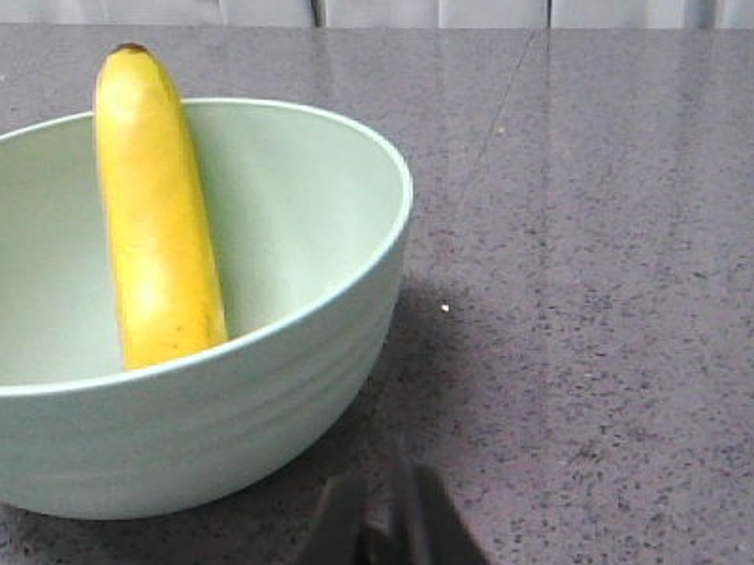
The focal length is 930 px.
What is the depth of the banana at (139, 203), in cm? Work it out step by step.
Physical size ≈ 3.8 cm
Edges: (103, 209), (202, 195)
Apparent size = √((202 − 103)² + (209 − 195)²) = 100 px
Distance = focal length × physical size ÷ apparent size = 930 × 3.8 ÷ 100 = 35.3 cm
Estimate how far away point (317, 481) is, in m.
0.334
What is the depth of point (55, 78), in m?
0.738
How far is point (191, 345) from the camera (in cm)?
33.4
